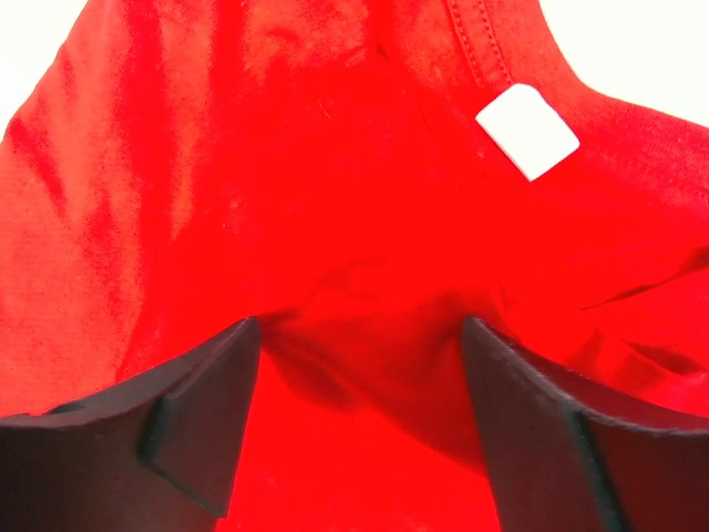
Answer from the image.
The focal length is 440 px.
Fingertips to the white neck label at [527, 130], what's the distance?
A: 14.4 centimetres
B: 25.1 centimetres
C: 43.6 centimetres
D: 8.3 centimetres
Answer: D
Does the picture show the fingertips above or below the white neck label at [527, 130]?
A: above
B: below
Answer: B
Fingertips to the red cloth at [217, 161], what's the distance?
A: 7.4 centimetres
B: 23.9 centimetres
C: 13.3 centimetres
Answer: A
